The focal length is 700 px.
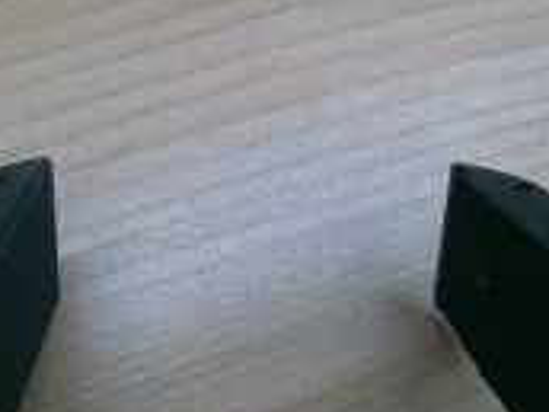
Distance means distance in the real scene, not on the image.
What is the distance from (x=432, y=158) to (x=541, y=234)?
0.050m

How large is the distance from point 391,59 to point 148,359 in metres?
0.075

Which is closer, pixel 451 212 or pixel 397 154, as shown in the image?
pixel 451 212

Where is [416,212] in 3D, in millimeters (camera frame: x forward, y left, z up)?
(124, -24, -1)

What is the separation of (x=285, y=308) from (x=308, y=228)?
0.049 ft

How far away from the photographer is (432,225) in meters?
0.123

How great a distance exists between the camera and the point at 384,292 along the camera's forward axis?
11.6 cm

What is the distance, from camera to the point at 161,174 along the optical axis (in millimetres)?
120

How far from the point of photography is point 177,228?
115mm

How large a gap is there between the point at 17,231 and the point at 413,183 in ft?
0.244

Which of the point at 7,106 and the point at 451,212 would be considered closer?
the point at 451,212

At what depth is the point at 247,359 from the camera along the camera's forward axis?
107 millimetres

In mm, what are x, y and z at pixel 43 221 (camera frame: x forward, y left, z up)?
(85, 29, -2)

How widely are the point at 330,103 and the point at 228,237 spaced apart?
34mm

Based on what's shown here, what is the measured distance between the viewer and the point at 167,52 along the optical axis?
0.132 m

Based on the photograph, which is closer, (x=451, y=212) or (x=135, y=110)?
(x=451, y=212)

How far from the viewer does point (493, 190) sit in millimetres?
92

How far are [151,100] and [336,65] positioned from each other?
3.7 cm

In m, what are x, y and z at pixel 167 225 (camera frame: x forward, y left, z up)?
(0.115, 0.018, -0.003)

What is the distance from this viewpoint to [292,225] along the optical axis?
119 mm

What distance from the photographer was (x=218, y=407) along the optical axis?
4.06 inches
